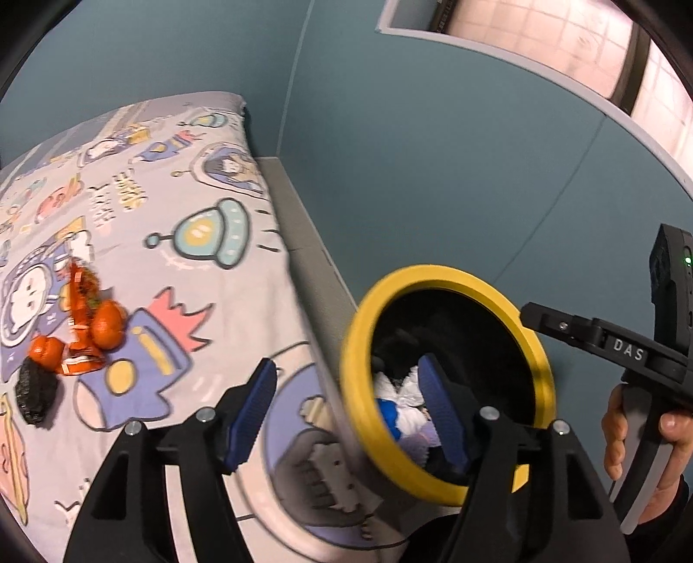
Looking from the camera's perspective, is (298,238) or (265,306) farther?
(298,238)

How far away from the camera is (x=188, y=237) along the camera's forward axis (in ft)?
1.089

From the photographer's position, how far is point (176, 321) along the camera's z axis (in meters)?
0.257

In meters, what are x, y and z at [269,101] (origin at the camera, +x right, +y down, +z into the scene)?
(-0.445, -1.111, 1.195)

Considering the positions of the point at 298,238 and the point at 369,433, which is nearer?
the point at 369,433

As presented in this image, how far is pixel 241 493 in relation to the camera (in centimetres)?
17.1

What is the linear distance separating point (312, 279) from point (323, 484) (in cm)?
81.8

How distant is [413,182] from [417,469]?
1.898 ft

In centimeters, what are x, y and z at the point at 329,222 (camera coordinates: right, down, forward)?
(-6.6, -28.0, 101.5)

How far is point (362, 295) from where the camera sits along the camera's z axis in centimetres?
88.3

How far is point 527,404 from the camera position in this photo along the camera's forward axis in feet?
0.869

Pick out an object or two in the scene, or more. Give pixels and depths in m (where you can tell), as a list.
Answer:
- black scrap (36, 396)
- bed (182, 182): 0.407 m

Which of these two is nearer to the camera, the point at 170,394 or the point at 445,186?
the point at 170,394

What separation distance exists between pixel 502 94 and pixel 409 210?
35.9cm

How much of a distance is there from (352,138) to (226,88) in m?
0.947

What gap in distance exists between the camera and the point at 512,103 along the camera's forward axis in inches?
11.78

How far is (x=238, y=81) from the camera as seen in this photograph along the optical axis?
1008mm

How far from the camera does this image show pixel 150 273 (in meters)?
0.280
